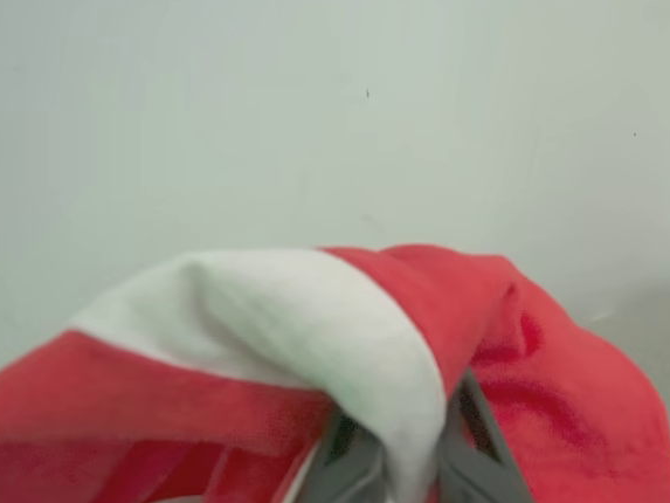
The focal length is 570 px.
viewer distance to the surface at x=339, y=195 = 0.741 meters
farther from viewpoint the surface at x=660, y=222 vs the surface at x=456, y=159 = The surface at x=660, y=222
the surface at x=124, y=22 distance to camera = 0.575 meters
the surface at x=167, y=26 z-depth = 0.594 meters
